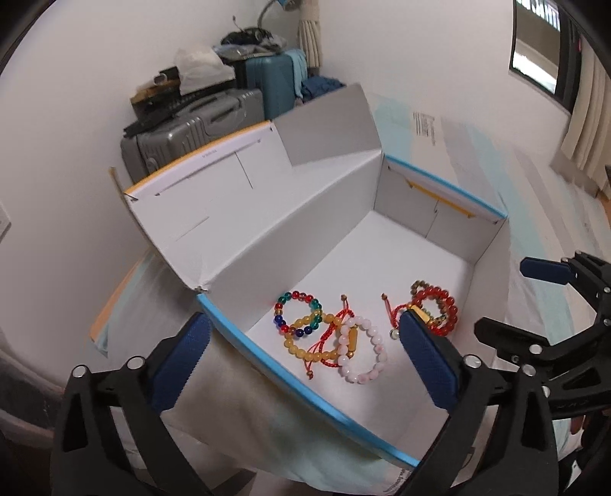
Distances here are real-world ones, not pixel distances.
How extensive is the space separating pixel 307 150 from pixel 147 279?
0.383 meters

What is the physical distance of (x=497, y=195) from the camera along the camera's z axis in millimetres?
524

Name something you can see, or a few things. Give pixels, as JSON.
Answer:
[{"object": "open white box", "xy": [306, 385]}, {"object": "pink-white bead bracelet", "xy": [363, 355]}, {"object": "striped bedsheet", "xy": [554, 214]}, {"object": "red bead bracelet", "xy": [435, 309]}, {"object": "multicoloured bead bracelet", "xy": [298, 313]}]

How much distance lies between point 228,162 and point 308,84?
0.747m

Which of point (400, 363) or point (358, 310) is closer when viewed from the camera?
point (400, 363)

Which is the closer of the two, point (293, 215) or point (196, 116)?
point (293, 215)

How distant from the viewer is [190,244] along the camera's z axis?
353 mm

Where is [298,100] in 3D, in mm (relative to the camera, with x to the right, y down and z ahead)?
(-20, -659, 879)

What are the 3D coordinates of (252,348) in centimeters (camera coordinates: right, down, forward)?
(-3.4, 6.6, 14.6)

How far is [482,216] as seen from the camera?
278mm

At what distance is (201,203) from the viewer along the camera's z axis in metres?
0.381

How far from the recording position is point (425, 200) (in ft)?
1.103

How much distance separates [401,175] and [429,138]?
598mm

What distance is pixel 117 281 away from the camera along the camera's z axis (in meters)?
0.622

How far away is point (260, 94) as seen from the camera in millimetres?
662

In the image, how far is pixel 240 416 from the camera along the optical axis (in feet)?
0.674

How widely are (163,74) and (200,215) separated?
470 mm

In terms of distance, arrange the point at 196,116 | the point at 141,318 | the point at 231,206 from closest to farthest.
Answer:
the point at 141,318
the point at 231,206
the point at 196,116
